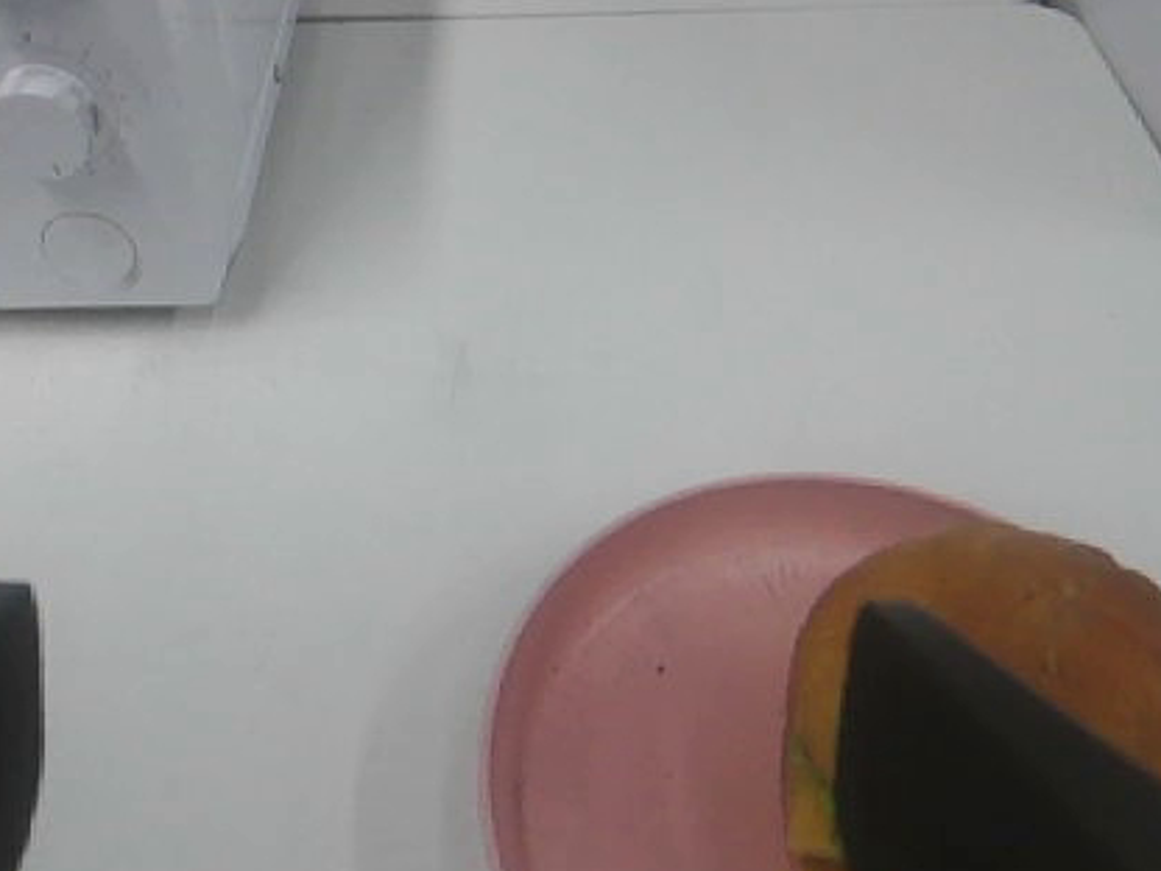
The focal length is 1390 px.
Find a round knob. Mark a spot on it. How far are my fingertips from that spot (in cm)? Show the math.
Where the fingertips would meet: at (516, 796), depth ≈ 11.6 cm
Round knob: at (43, 118), depth ≈ 47.2 cm
Ahead = object depth - fingertip depth = 47.2 - 11.6 = 35.6 cm
Right of the fingertips ≈ -14.4 cm
Down from the fingertips ≈ -10.9 cm
Distance = √(ahead² + right² + down²) = √(35.6² + (-14.4)² + (-10.9)²) = 39.9 cm
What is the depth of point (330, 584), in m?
0.46
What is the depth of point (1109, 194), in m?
0.59
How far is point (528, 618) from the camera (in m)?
0.42
